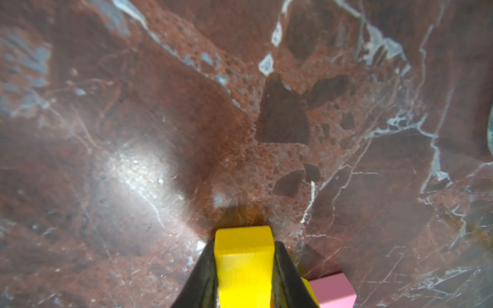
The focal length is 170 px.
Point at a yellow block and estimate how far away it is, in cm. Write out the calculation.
Position in the image: (244, 246)
Endpoints: (216, 267), (272, 267)
Span in the image = 272 - 216 = 56 px
Real span ≈ 2.7 cm
Distance = focal length × real span / span in the image = 170 × 2.7 / 56 = 8.2 cm
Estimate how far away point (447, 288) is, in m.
0.181
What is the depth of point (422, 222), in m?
0.123
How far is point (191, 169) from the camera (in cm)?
7.6
